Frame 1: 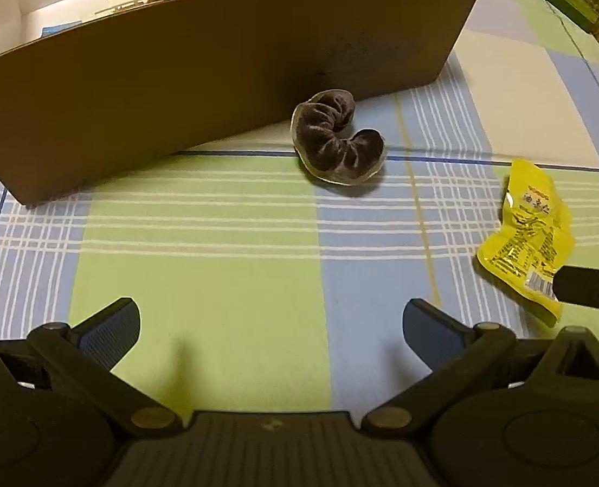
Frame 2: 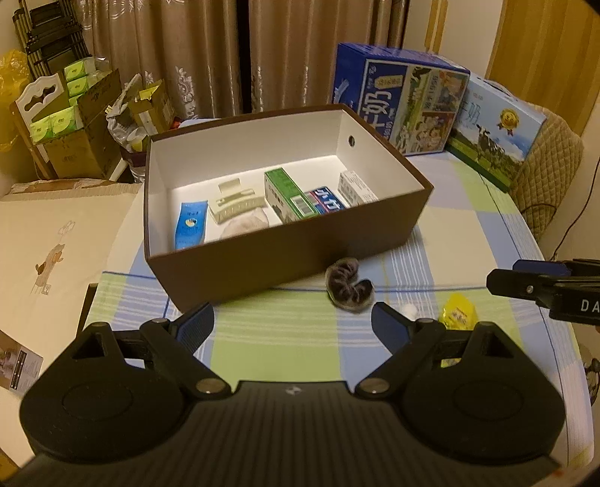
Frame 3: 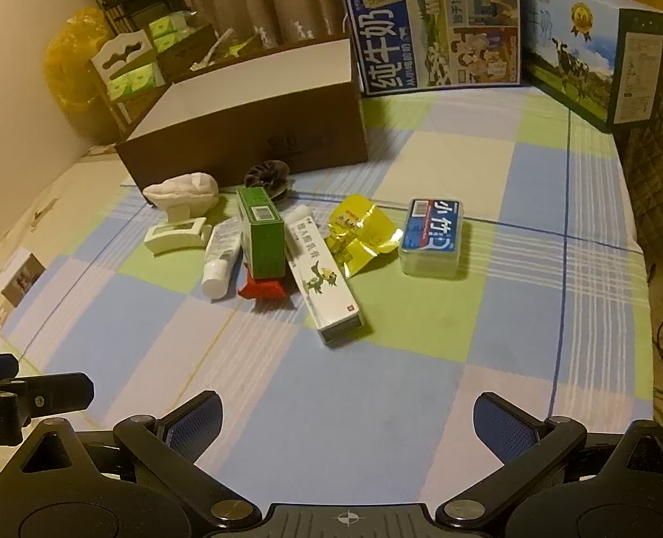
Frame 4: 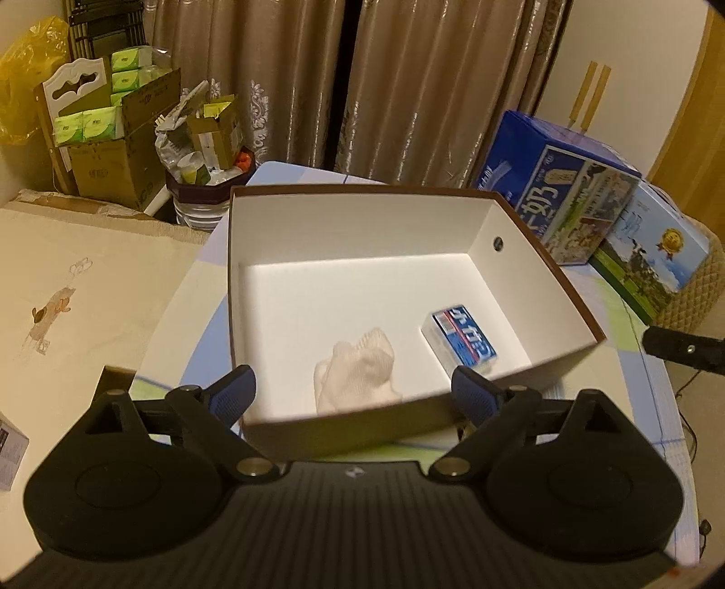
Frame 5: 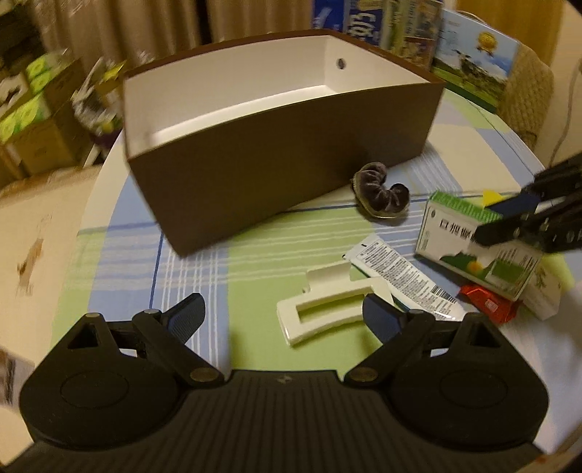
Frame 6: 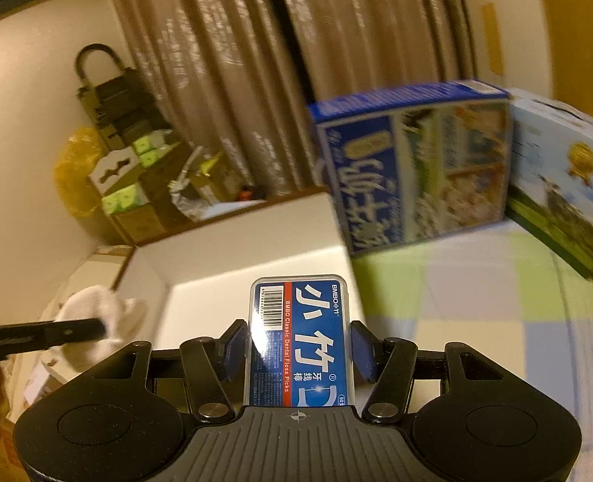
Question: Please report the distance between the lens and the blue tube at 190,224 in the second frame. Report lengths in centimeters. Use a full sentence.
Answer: Seen from the camera, the blue tube at 190,224 in the second frame lies at a depth of 40.3 centimeters.

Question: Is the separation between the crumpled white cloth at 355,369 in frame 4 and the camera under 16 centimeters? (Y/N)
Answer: N

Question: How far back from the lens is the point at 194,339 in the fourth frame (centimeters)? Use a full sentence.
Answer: The z-distance from the camera to the point at 194,339 in the fourth frame is 33.1 centimeters.

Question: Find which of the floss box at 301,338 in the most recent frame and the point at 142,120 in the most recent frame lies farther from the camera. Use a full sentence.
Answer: Of the pair the floss box at 301,338 in the most recent frame and the point at 142,120 in the most recent frame, the one farther out is the point at 142,120 in the most recent frame.

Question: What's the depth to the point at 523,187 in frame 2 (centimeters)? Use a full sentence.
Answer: The point at 523,187 in frame 2 is at a depth of 64.9 centimeters.

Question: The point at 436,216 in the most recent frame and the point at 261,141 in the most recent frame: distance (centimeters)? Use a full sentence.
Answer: The point at 261,141 in the most recent frame lies at a distance from the point at 436,216 in the most recent frame of about 141.6 centimeters.

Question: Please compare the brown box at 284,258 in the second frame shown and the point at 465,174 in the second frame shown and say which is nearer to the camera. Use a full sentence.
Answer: Between the brown box at 284,258 in the second frame shown and the point at 465,174 in the second frame shown, the lens is nearest to the brown box at 284,258 in the second frame shown.

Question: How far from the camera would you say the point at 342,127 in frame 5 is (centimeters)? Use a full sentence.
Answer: The z-distance from the camera to the point at 342,127 in frame 5 is 22.6 centimeters.

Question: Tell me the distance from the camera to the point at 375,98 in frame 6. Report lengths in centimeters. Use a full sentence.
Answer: The camera sees the point at 375,98 in frame 6 at a depth of 33.1 centimeters.

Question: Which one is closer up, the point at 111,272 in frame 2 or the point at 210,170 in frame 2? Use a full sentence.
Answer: Of the point at 111,272 in frame 2 and the point at 210,170 in frame 2, the lower depth value goes to the point at 111,272 in frame 2.

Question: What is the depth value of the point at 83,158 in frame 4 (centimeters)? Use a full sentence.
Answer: The point at 83,158 in frame 4 appears at a camera distance of 73.9 centimeters.

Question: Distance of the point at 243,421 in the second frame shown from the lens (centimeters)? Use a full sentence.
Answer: The distance from the camera to the point at 243,421 in the second frame shown comes out to 4.8 centimeters.

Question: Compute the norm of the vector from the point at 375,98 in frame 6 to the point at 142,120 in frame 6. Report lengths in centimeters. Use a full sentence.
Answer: The estimated distance from the point at 142,120 in frame 6 to the point at 375,98 in frame 6 is 183.7 centimeters.

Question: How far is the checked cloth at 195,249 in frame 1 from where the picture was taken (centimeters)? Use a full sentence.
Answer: The checked cloth at 195,249 in frame 1 lies at roughly 23.3 centimeters from the camera.

